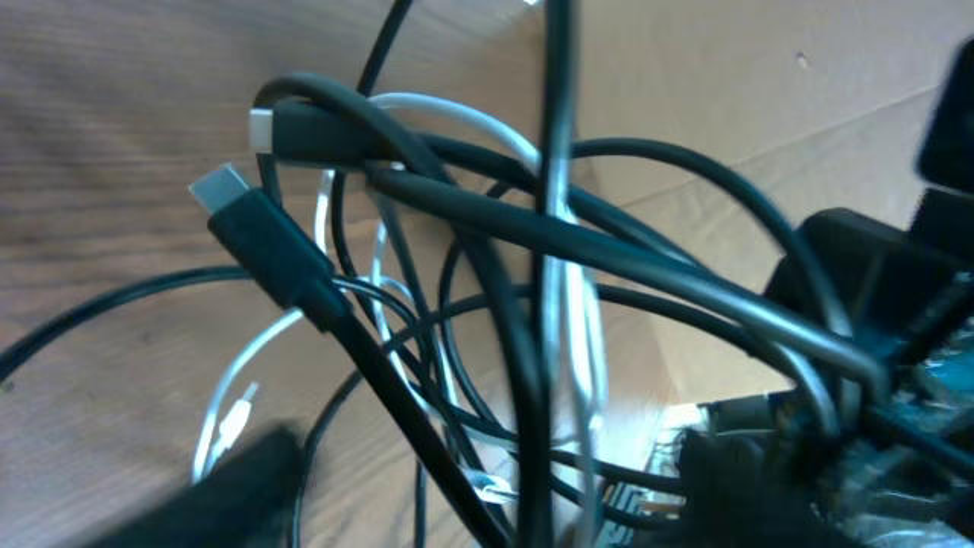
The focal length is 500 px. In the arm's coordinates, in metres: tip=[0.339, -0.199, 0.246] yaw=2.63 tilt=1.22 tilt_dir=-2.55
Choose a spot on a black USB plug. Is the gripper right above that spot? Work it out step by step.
Black USB plug: pixel (292, 264)
Going straight down, the gripper lands at: (68, 514)
Offset right in the picture ≈ -0.036 m (measured parallel to the ground, though from here the point appears right of the landing spot)
Offset up in the picture ≈ 0.031 m
Picture right, in the arm's axes = (cos(yaw), sin(yaw)) = (cos(2.63), sin(2.63)) = (-0.872, 0.490)
Picture up, in the arm's axes = (-sin(yaw), cos(yaw)) = (-0.490, -0.872)
Move = offset right × picture right + offset up × picture up = -0.036 × (-0.872, 0.490) + 0.031 × (-0.490, -0.872) = (0.016, -0.045) m
New position = tip + move = (0.339, -0.199) + (0.016, -0.045) = (0.355, -0.244) m
Distance to move = √(0.016² + (-0.045)²) = 0.048 m
Lined up (within 0.02 m)? 0.048 ≥ 0.02, so no
